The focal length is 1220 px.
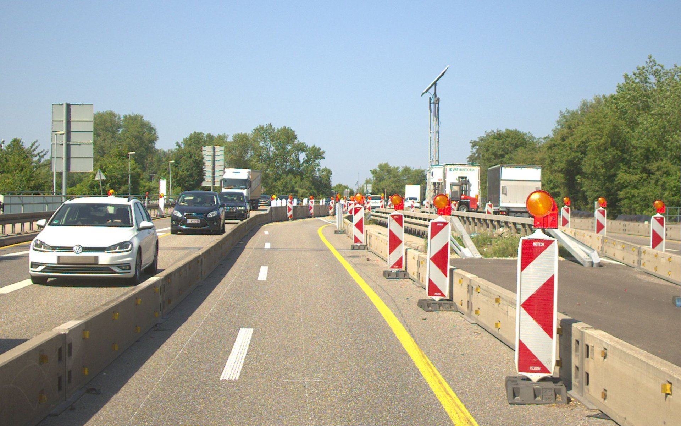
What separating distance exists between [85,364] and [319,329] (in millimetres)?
4925

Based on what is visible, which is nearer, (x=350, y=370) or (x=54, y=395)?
(x=54, y=395)

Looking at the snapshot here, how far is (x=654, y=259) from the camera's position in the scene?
26.2 m

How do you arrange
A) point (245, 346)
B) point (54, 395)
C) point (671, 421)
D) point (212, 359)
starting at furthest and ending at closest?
point (245, 346) > point (212, 359) > point (54, 395) > point (671, 421)

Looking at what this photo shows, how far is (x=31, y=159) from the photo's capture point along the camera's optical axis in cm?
7554

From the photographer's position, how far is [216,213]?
44.2 m

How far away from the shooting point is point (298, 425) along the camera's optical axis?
26.2 feet

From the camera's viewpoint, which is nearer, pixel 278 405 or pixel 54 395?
pixel 54 395

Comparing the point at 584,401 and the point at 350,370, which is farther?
the point at 350,370

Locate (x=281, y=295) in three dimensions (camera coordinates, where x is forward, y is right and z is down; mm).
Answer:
(18127, -847, 1289)

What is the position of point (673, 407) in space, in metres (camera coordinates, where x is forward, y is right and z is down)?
(6.91, 1.90, 1.12)

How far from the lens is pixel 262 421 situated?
8.10 m

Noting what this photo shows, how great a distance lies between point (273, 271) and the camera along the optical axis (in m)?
23.4

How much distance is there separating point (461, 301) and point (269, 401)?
7856 mm

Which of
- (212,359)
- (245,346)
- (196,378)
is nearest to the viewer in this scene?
(196,378)

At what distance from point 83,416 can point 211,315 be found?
6835 millimetres

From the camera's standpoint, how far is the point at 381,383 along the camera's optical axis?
9.83 metres

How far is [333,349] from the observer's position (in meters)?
12.0

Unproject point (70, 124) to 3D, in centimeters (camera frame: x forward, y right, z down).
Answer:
(6983, -1539, -479)

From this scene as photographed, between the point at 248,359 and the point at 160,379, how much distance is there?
1.43m

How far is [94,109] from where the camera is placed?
69.8 metres

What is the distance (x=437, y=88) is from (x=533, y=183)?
18.6 metres

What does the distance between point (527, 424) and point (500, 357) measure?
11.0ft
